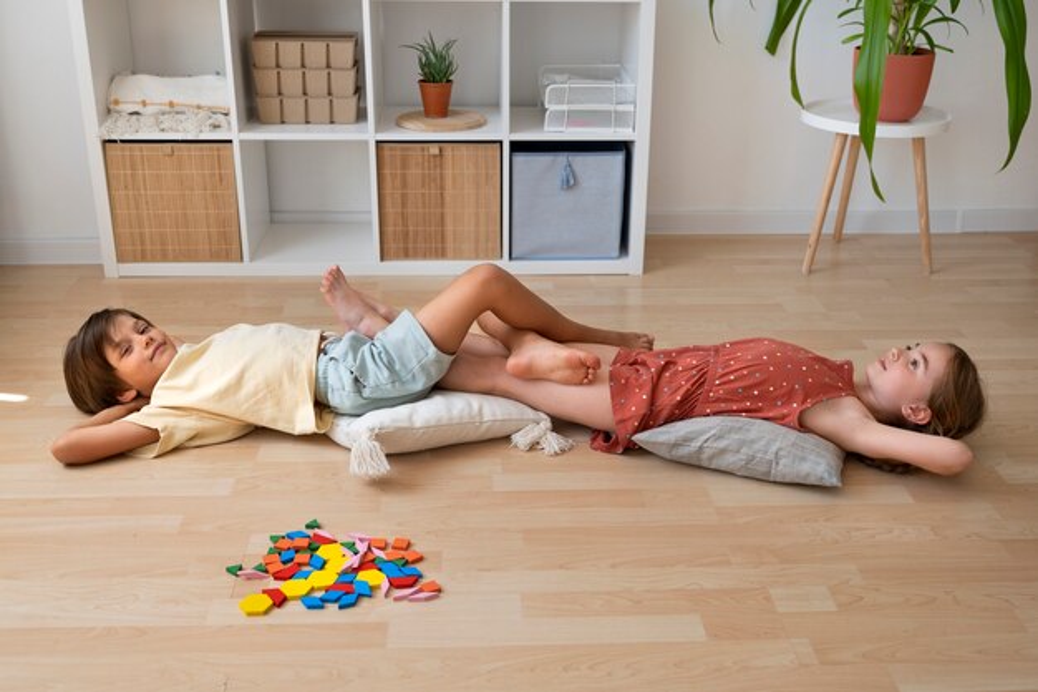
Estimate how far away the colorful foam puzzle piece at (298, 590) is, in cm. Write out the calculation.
Opposite edges: (279, 587), (312, 587)
Physical span ≈ 5.0 cm
Span in the image = 312 - 279 = 33 px
Focal length ≈ 1110 px
Depth = focal length × physical span / span in the image = 1110 × 5.0 / 33 = 168.2 cm
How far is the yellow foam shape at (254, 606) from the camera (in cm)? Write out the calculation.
Opposite edges: (238, 604), (273, 604)
Physical span ≈ 5.2 cm
Span in the image = 273 - 238 = 35 px
Depth = focal length × physical span / span in the image = 1110 × 5.2 / 35 = 164.9 cm
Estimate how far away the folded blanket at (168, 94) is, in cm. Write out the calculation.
Opposite edges: (107, 93), (229, 94)
Physical span ≈ 31.6 cm
Span in the image = √((229 - 107)² + (94 - 93)²) = 122 px
Depth = focal length × physical span / span in the image = 1110 × 31.6 / 122 = 287.5 cm
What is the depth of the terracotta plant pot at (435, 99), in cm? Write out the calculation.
Opposite edges: (435, 81), (435, 118)
Physical span ≈ 9.7 cm
Span in the image = 118 - 81 = 37 px
Depth = focal length × physical span / span in the image = 1110 × 9.7 / 37 = 291.0 cm
